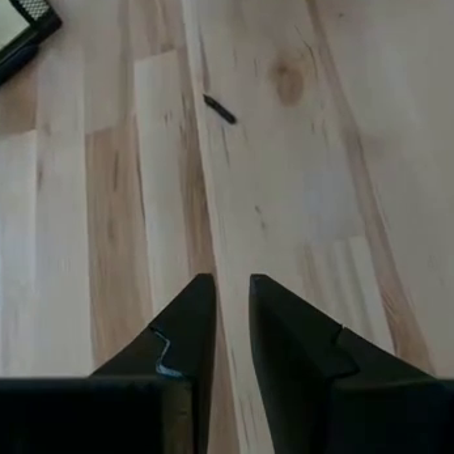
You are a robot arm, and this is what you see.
Operator: Could you work out the full three-part move from my fingertips to the dark stick (centimetres)? Format: JSON Use signs: + is right and down and forward.
Robot: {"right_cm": -0.4, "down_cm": -3.4, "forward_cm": 20.3}
